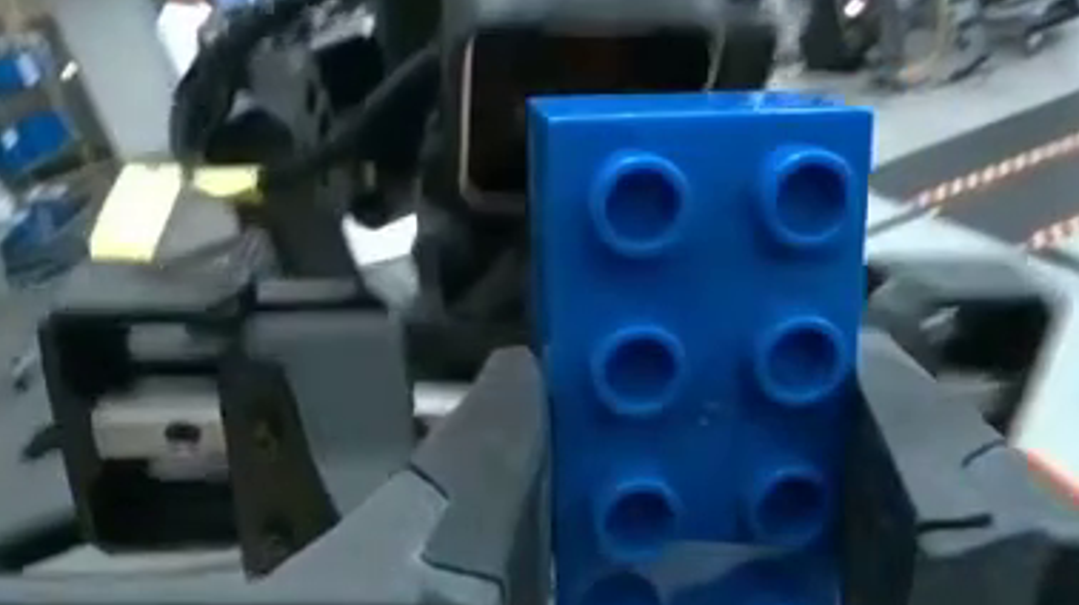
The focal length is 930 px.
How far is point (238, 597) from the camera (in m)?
0.035
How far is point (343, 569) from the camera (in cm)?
6.0
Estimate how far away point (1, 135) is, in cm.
431.0
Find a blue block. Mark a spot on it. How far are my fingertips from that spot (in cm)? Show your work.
Where the fingertips would meet: at (626, 394), depth ≈ 10.9 cm
Blue block: at (700, 189), depth ≈ 8.4 cm
Forward = object depth − fingertip depth = 8.4 − 10.9 = -2.5 cm
Right of the fingertips ≈ 0.4 cm
Down from the fingertips ≈ -2.3 cm
Straight-line distance = √(forward² + right² + down²) = √((-2.5)² + 0.4² + (-2.3)²) = 3.4 cm
